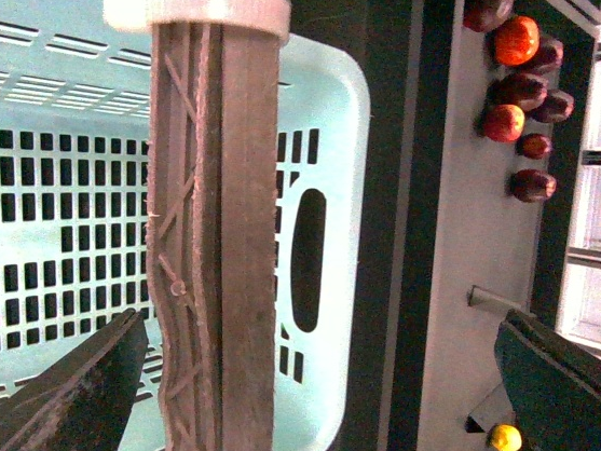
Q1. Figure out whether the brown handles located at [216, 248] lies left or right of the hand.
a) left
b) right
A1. a)

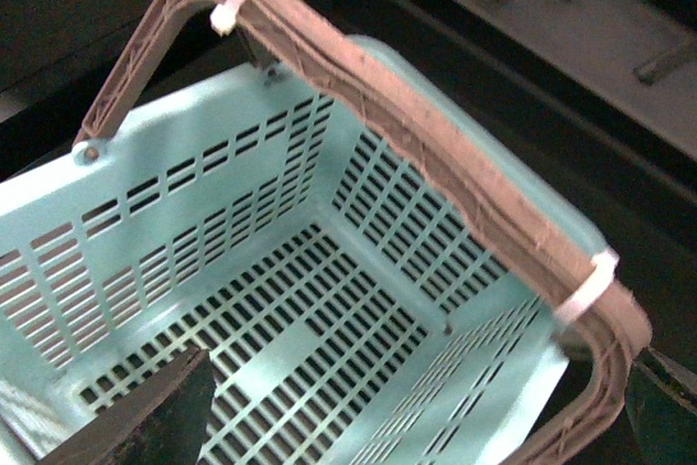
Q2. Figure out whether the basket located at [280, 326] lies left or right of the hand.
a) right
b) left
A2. b)

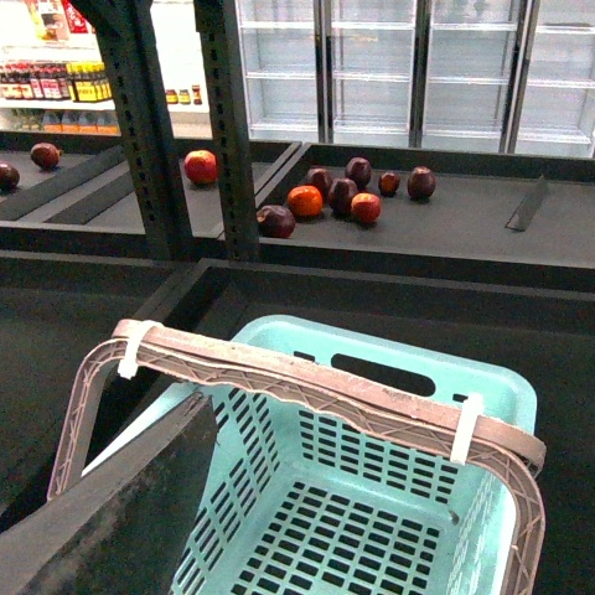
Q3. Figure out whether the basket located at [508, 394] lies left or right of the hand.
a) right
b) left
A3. a)

